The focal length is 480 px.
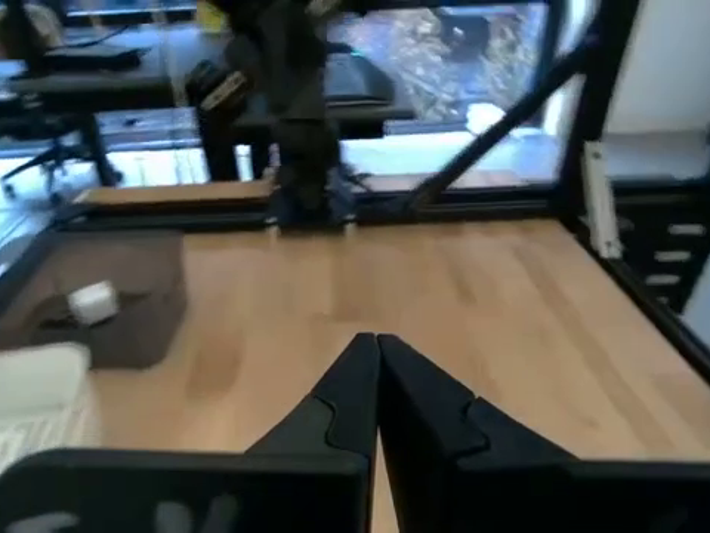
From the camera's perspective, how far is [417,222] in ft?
2.29

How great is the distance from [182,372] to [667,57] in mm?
3416

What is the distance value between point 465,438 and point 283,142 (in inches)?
22.80

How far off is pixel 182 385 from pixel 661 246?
27.70 inches

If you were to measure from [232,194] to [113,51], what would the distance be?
1.581ft

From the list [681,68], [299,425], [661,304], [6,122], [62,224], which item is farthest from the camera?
[681,68]

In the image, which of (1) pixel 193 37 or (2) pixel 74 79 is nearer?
(2) pixel 74 79

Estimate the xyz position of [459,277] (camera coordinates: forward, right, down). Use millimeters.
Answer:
(585, 123, 13)

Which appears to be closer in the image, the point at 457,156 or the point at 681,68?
the point at 457,156

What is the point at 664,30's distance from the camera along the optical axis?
9.238ft

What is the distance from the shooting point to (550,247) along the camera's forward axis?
0.64 meters

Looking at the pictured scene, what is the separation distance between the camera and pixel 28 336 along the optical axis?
427 millimetres

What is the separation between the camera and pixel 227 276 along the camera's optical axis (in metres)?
0.59

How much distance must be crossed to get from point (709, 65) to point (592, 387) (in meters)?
3.40

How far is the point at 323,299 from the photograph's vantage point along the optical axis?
546 mm

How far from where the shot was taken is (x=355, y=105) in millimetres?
948

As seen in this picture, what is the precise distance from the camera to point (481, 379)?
17.65 inches

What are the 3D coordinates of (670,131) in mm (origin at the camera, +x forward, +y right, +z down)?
(3209, 2013, -866)

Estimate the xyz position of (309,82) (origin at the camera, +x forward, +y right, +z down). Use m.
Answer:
(0.368, -0.035, -0.142)

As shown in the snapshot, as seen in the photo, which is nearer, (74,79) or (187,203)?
(187,203)

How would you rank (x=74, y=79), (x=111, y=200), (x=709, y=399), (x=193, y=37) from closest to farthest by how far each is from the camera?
(x=709, y=399)
(x=111, y=200)
(x=74, y=79)
(x=193, y=37)

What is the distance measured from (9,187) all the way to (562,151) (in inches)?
133.53

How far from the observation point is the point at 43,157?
2.86 m
